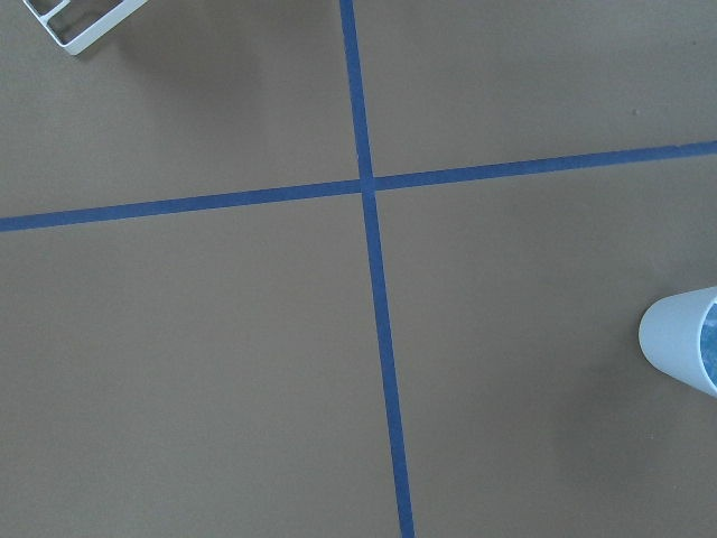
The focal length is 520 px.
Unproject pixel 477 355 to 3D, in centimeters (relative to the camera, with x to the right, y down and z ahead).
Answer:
(8.7, 6.1, 38.2)

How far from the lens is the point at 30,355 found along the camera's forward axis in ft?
1.237

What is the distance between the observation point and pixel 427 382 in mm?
381

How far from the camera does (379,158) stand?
38.5 cm

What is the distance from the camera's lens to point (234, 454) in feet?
1.237

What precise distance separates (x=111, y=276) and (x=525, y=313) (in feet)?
0.998

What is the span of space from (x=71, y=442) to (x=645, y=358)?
424 mm

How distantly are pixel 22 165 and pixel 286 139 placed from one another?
19.4 centimetres

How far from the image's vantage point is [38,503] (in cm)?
37.4

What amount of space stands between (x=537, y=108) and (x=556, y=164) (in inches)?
1.74

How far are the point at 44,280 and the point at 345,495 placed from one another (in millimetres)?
269

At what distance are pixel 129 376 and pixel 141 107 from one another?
0.647 feet

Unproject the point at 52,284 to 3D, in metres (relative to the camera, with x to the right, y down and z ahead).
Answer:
(-0.223, 0.009, 0.379)

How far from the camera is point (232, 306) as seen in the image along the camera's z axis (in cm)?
38.0

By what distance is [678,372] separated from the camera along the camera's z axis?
1.102 feet

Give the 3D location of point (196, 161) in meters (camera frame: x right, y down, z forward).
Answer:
(-0.119, -0.081, 0.383)

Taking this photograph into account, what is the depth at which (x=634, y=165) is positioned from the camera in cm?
38.7

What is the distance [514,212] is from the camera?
0.385 metres
